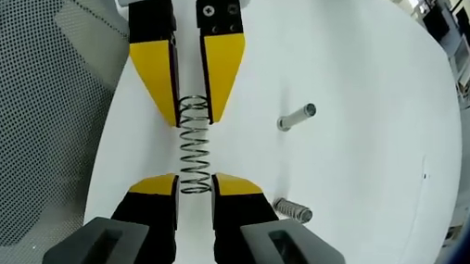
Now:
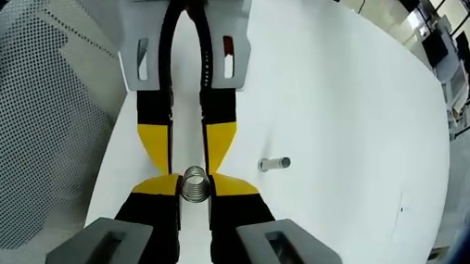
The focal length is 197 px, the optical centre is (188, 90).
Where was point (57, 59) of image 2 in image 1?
[52, 28]
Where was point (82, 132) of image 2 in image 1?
[80, 106]
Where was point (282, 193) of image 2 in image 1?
[306, 156]
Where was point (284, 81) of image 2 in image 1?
[293, 39]
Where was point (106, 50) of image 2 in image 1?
[103, 19]
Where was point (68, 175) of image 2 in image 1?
[67, 157]
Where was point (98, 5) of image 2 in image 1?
out of view
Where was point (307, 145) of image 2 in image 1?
[325, 104]
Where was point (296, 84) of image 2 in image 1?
[305, 43]
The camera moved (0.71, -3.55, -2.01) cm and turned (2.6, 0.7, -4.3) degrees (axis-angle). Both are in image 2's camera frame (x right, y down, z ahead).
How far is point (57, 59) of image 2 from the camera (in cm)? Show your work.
In image 1: (52, 28)
Lens distortion: too large to triangulate
Depth by eye ≈ 18.5 cm
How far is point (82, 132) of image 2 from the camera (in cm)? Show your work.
In image 1: (80, 106)
Lens distortion: too large to triangulate
Depth by eye ≈ 23.1 cm
